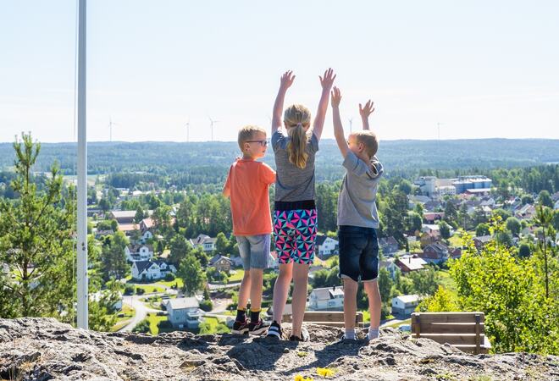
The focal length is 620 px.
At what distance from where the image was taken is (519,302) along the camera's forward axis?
15445 millimetres

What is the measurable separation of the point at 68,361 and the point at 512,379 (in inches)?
94.3

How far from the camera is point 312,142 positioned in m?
4.45

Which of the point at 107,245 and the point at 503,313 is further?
the point at 107,245

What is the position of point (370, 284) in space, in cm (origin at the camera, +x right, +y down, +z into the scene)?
(66, 68, 445)

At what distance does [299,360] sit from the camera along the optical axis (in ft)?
13.0

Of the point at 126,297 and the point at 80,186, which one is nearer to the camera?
the point at 80,186

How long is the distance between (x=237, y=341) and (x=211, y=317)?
45082 millimetres

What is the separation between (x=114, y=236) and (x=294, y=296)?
73.9 meters

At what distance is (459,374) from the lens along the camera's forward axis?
3.42 m

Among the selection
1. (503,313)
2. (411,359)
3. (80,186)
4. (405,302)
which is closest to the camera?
(411,359)

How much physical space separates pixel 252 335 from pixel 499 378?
187cm

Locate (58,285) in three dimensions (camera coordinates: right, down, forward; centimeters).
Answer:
(-434, 187, 1209)

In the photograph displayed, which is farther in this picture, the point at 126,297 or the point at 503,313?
the point at 126,297

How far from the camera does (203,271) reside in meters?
64.2

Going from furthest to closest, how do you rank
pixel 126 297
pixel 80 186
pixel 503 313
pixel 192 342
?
1. pixel 126 297
2. pixel 503 313
3. pixel 80 186
4. pixel 192 342

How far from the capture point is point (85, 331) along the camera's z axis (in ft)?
14.0

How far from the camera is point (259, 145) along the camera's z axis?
4668mm

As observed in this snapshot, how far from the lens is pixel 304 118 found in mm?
4430

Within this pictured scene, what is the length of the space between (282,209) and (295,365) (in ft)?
3.82

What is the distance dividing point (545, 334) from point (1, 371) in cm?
1526

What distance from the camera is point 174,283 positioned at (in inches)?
2594

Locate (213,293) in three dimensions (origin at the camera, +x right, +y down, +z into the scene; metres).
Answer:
(-6.18, 9.57, 57.44)
